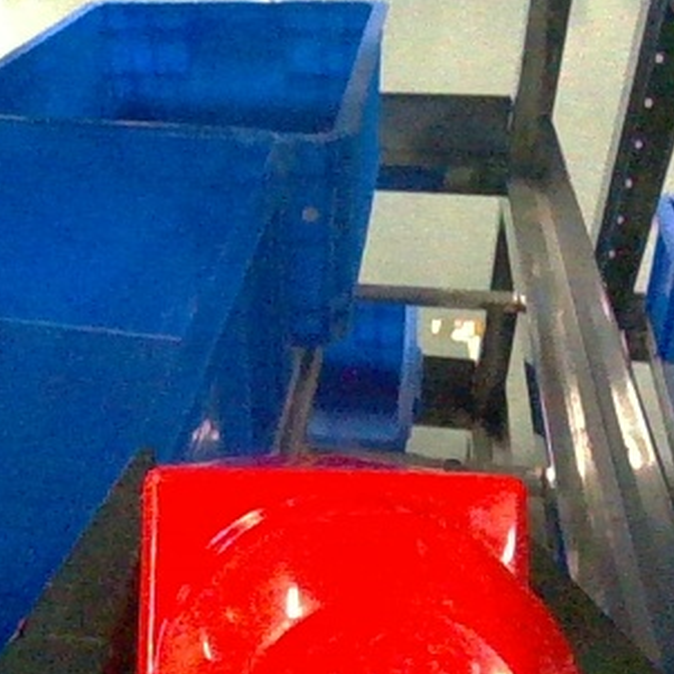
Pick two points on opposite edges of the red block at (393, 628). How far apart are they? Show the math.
True size ~ 3.0 cm
Edges: (139, 628), (558, 628)
Size in the image = 558 - 139 = 419 px
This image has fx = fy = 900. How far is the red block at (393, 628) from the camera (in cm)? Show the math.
Distance = focal length * true size / size in the image = 900 * 3.0 / 419 = 6.4 cm
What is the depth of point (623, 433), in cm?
54.5
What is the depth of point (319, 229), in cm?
59.6
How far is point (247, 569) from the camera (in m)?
0.069
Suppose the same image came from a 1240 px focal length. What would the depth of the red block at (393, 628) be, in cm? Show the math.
Distance = focal length * true size / size in the image = 1240 * 3.0 / 419 = 8.9 cm
